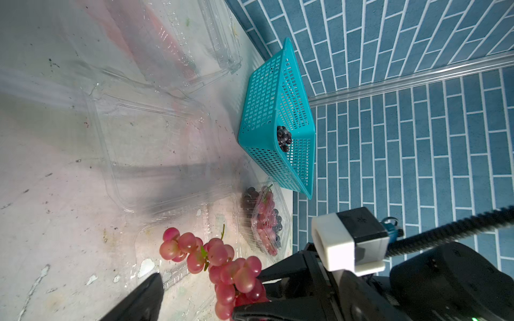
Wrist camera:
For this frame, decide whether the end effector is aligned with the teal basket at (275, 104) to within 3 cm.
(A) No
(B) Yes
(A)
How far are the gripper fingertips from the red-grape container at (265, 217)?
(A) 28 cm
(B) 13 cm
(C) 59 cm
(A)
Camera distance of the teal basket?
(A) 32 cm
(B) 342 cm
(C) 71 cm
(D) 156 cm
(A)
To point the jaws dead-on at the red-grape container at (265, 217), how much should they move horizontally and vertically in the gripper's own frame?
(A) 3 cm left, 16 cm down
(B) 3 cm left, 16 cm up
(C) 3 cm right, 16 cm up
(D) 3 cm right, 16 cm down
(D)
